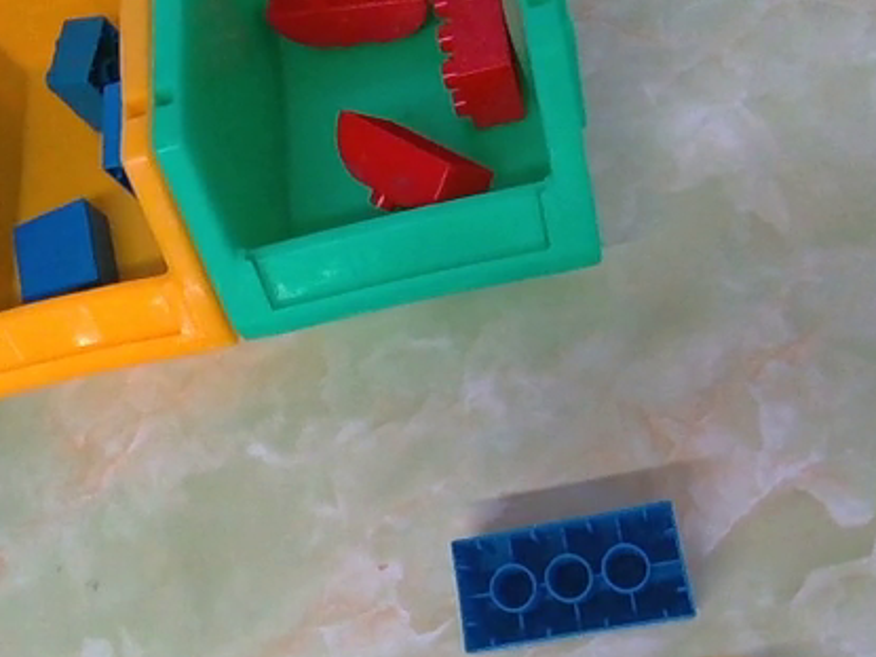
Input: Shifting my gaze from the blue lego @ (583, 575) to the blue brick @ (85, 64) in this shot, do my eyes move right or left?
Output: left
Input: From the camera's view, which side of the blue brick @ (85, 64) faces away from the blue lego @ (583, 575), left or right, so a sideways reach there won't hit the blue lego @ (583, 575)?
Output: left
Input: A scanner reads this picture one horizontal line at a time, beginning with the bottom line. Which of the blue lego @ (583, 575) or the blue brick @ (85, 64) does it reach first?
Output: the blue lego
